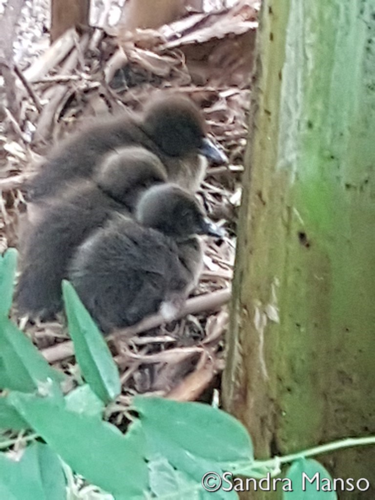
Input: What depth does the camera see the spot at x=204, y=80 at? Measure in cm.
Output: ~109.4 cm
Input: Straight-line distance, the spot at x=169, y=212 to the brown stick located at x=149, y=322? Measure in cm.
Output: ~8.1 cm
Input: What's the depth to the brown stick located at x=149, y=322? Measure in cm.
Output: ~80.0 cm
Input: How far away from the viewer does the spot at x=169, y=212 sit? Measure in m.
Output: ~0.795 m
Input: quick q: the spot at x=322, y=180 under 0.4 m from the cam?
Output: no
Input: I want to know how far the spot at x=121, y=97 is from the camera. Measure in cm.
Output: ~105.6 cm
